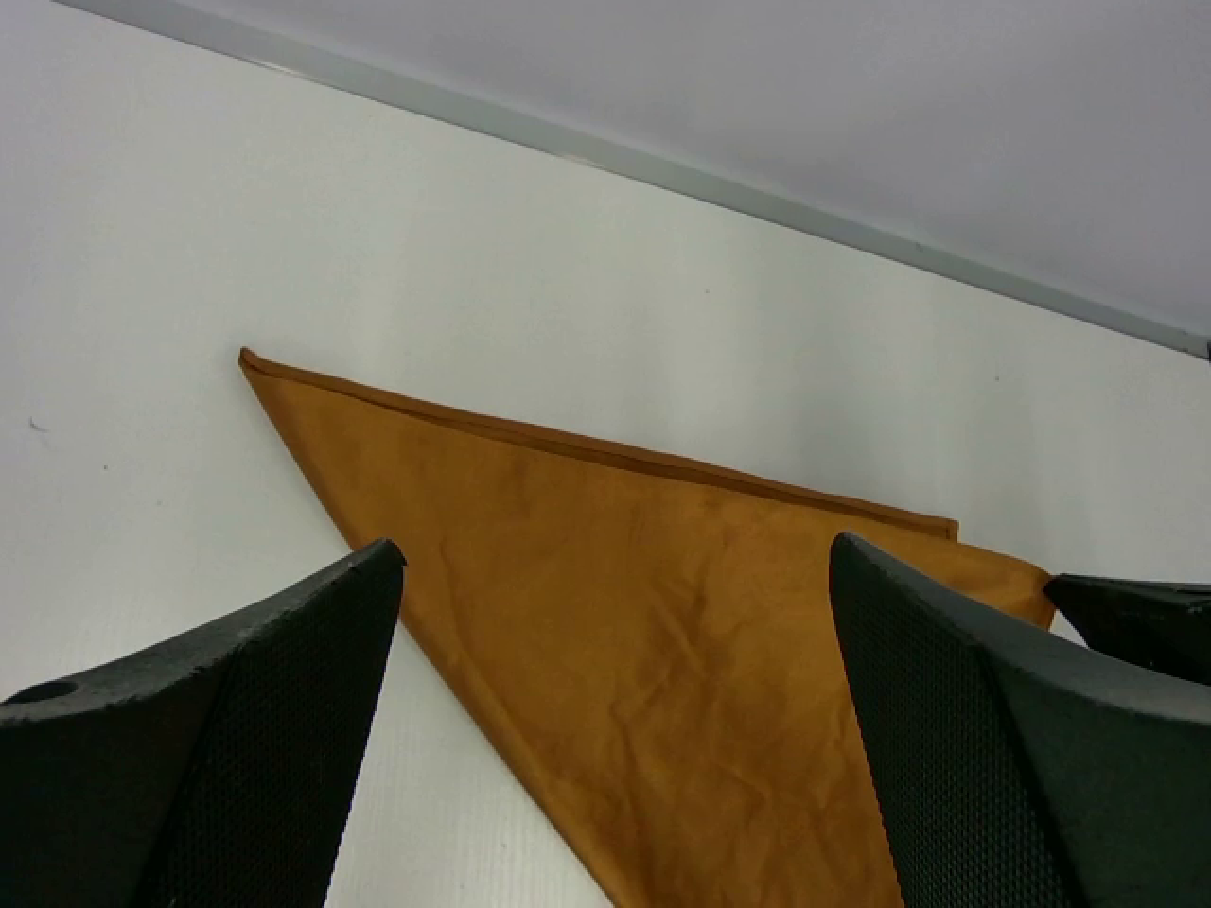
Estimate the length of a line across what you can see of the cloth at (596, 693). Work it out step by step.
True size ≈ 21.8 cm
Edges: (562, 835), (654, 454)
Size in the image = √((654 - 562)² + (835 - 454)²) = 392 px
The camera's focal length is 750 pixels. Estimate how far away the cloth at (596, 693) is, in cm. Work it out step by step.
Distance = focal length × true size / size in the image = 750 × 21.8 / 392 = 41.7 cm
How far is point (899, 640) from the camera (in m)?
0.112
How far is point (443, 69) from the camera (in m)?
0.464
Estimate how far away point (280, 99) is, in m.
0.421
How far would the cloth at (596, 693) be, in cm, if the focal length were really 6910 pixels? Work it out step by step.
Distance = focal length × true size / size in the image = 6910 × 21.8 / 392 = 384.3 cm
